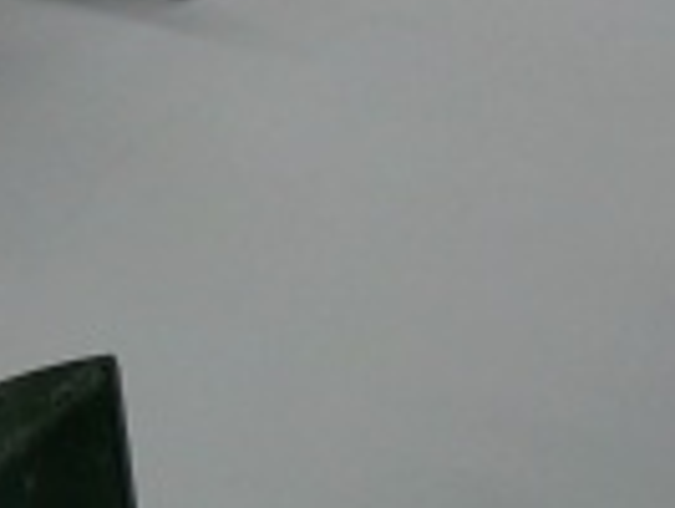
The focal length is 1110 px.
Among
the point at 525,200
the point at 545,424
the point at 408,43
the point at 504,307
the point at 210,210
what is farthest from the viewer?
the point at 408,43

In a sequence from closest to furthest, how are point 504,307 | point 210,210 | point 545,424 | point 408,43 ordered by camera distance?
point 545,424 < point 504,307 < point 210,210 < point 408,43

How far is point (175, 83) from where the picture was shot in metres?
0.337

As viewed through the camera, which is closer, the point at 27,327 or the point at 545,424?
the point at 545,424

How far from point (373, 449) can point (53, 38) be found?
7.84 inches

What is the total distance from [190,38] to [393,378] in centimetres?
15.5

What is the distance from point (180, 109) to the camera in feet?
1.076

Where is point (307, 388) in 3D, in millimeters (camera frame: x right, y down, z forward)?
(-6, 29, 243)

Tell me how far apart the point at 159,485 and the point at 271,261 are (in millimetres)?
64

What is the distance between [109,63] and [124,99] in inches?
0.85

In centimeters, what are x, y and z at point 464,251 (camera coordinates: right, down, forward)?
(3.1, -0.1, 26.2)

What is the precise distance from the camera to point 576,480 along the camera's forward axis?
0.690 ft

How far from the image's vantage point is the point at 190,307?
0.269 meters

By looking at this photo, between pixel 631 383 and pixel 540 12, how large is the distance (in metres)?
0.141

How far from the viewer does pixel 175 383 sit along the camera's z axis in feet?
0.833

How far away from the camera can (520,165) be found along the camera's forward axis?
0.914ft

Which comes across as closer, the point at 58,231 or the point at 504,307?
the point at 504,307

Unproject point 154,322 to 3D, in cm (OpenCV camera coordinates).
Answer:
(-4.1, 1.6, 26.8)

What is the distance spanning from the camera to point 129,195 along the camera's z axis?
11.98 inches

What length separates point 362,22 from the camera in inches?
13.35

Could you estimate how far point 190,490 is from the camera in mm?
232

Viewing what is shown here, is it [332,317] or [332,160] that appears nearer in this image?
[332,317]

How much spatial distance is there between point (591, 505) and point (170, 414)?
0.095 meters
